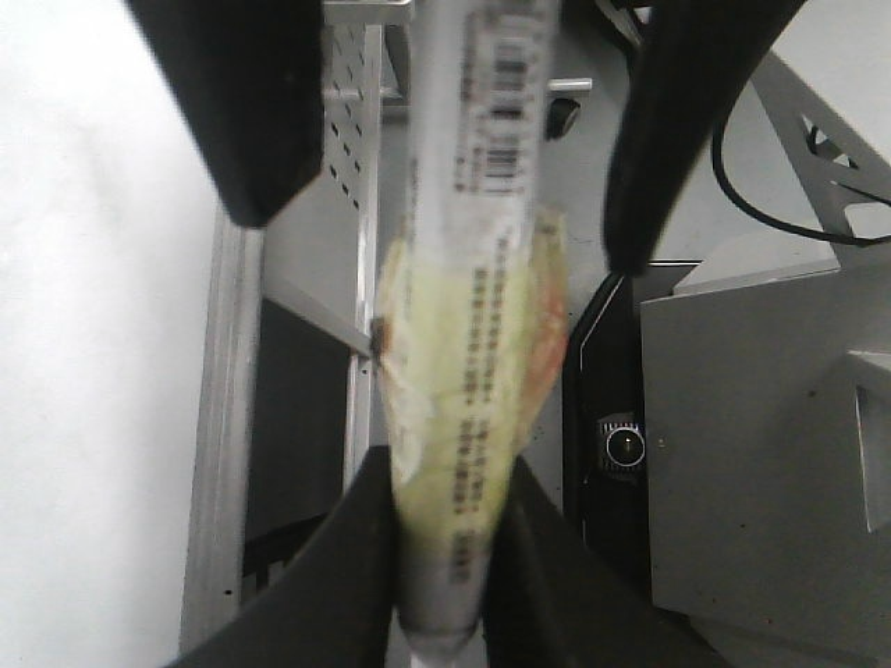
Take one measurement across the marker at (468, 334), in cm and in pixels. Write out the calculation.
Actual size ≈ 2.8 cm
Endpoints: (375, 334), (565, 334)
Apparent size = 565 - 375 = 190 px
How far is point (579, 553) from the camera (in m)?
0.082
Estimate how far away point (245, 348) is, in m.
0.267
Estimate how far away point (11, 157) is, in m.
0.222
